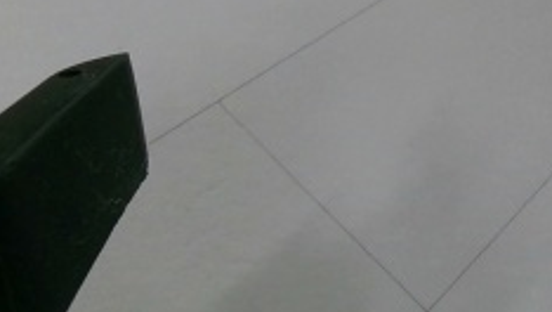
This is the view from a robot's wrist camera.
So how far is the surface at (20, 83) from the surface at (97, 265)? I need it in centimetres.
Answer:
7.5 cm or so.
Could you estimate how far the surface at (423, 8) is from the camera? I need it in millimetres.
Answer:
194 mm.
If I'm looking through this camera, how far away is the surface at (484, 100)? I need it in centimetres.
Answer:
16.9 cm from the camera.
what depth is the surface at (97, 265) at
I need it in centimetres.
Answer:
14.7 cm.
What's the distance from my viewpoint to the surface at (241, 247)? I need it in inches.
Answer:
I'd estimate 5.8 in.
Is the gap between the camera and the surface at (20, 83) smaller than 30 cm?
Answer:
Yes
